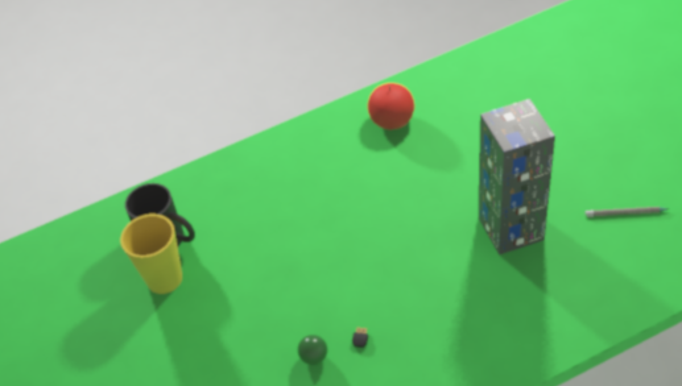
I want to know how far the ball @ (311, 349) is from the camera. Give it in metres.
Somewhere near 1.26 m.
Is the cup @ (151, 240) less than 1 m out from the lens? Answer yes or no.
No.
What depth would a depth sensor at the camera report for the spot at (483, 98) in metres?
It's about 1.57 m away.
